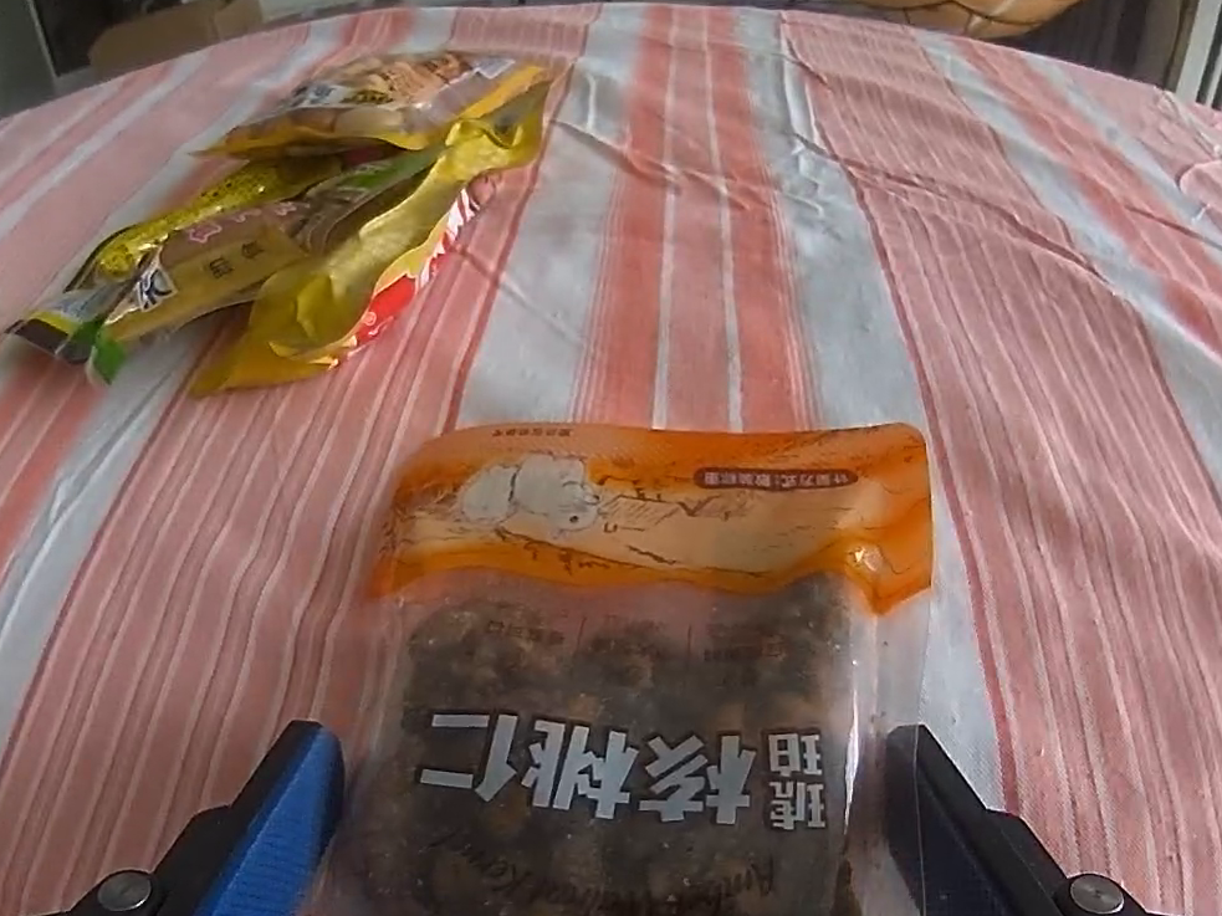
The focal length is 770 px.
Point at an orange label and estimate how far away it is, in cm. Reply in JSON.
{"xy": [577, 505], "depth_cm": 14.3}
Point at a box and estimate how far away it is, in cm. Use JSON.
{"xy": [183, 27], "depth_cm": 194.6}
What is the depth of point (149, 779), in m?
0.122
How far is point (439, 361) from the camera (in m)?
0.190
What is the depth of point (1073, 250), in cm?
22.0
